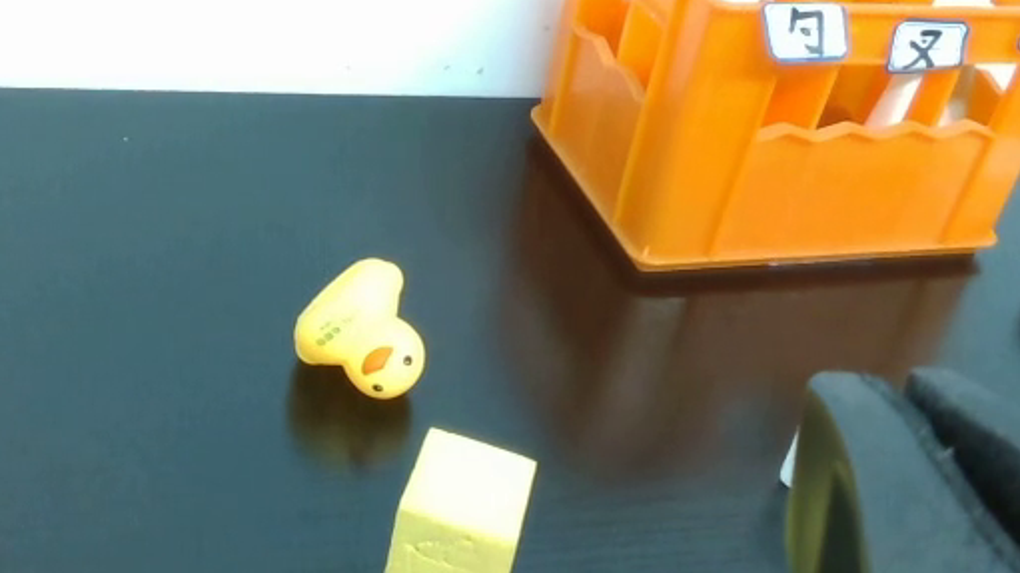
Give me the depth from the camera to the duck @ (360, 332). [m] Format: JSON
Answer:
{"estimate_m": 0.443}
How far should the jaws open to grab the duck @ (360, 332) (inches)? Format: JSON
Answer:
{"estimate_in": 1.7}
